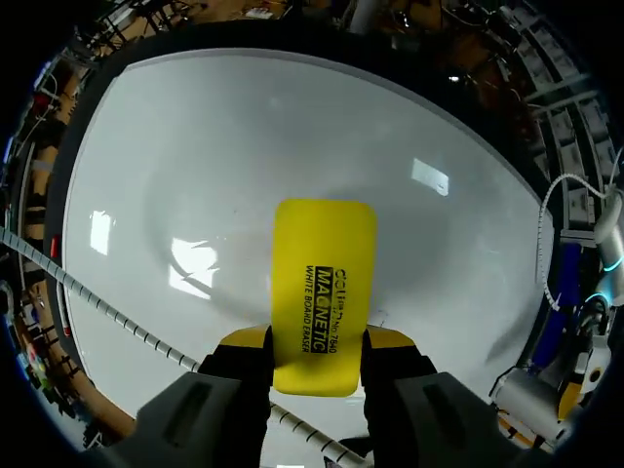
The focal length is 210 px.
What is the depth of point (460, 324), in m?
0.184
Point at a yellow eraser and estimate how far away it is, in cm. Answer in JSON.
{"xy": [324, 238], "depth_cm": 8.9}
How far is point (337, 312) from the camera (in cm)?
8.7
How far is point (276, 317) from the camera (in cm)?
8.7
